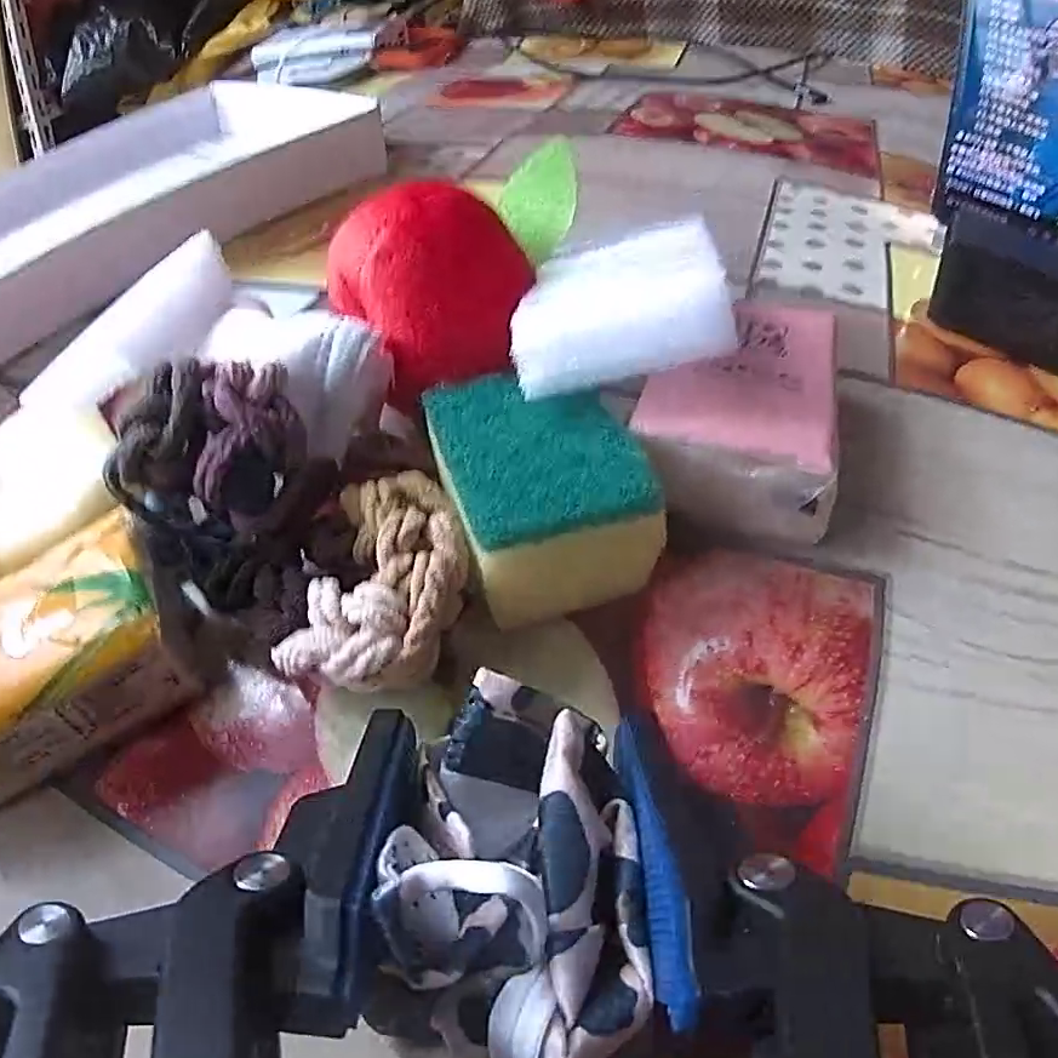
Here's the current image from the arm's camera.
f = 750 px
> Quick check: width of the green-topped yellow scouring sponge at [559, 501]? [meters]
0.041 m.
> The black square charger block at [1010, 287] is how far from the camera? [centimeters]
21.2 cm.
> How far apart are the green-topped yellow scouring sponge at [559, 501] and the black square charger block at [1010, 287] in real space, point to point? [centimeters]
19.6 cm.
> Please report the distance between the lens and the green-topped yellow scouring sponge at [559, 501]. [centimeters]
15.1 cm.
